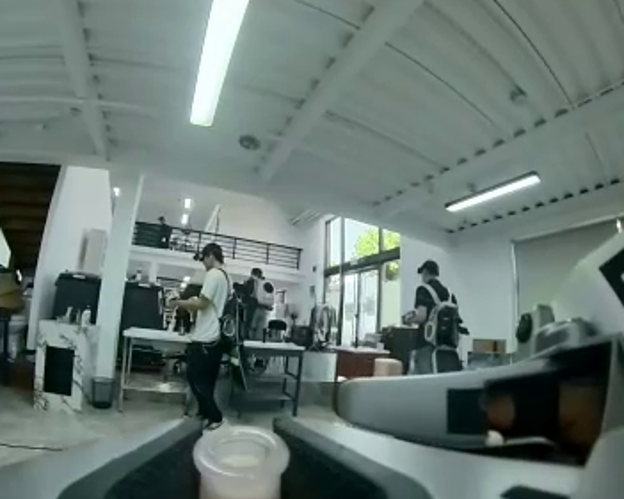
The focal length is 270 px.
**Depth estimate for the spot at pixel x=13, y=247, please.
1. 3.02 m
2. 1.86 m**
1

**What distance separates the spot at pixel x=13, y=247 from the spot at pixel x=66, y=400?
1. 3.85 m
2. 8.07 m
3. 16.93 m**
1

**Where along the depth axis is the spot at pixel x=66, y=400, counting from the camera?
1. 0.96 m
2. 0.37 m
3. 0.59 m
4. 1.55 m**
4

